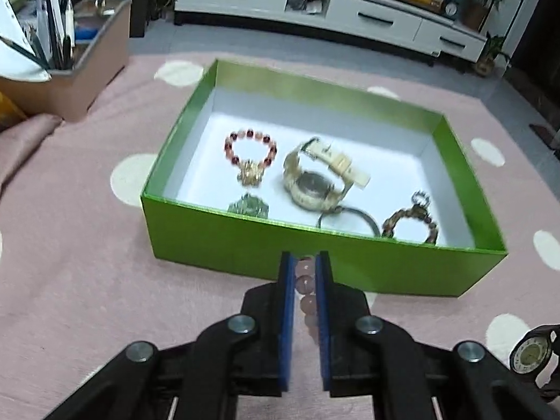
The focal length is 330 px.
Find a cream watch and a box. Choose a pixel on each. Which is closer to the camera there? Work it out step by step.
Cream watch: at (307, 188), depth: about 30.9 cm
Box: at (409, 149), depth: about 41.1 cm
Comparison: 30.9 < 41.1
Answer: cream watch
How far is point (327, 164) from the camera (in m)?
0.279
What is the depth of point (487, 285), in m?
0.294
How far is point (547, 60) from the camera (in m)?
2.243
